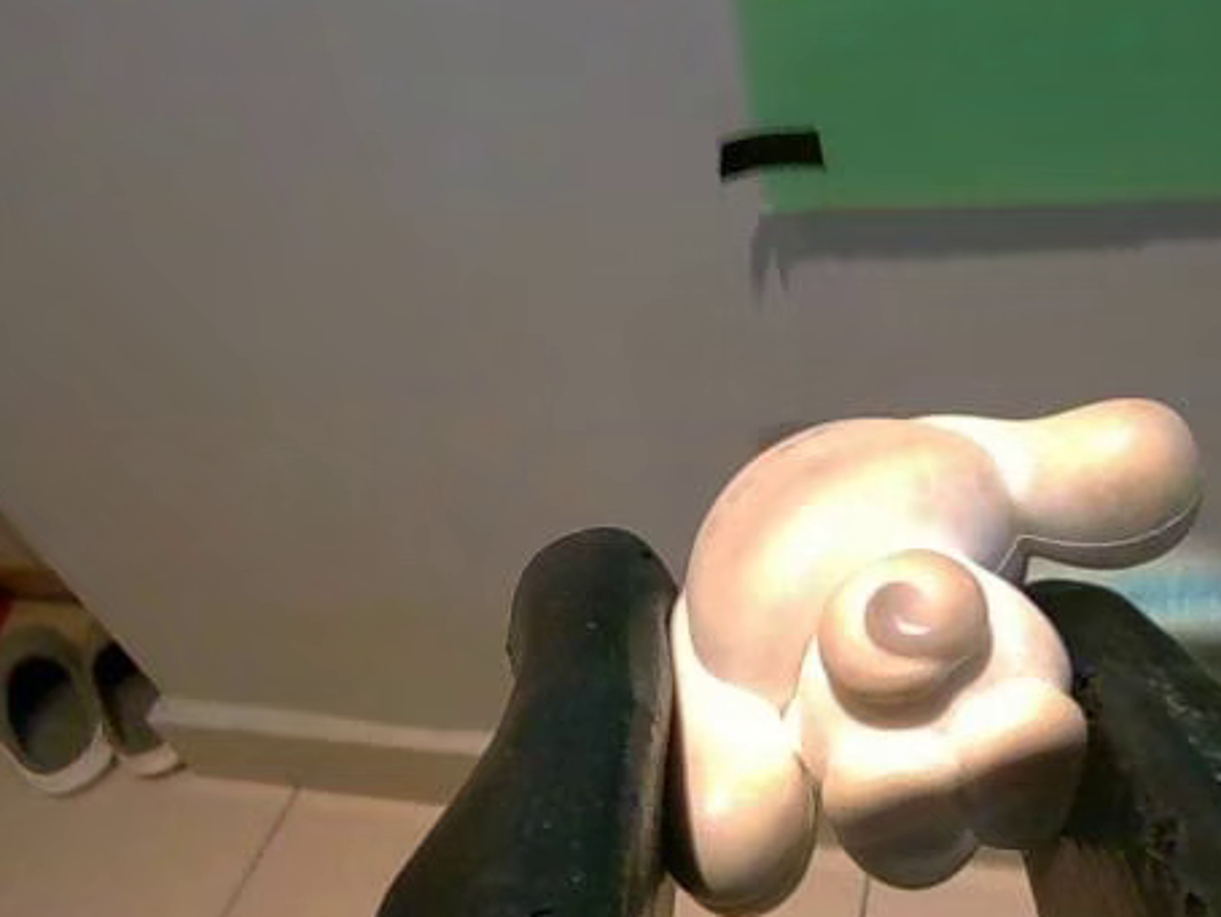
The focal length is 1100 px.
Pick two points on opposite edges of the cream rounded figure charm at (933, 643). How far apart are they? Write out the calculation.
Real size ~ 3.5 cm
Opposite edges: (918, 421), (950, 871)
Apparent size = sqrt((950 - 918)**2 + (871 - 421)**2) = 451 px
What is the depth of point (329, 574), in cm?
84.0
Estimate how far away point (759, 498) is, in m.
0.088
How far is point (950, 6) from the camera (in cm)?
43.9
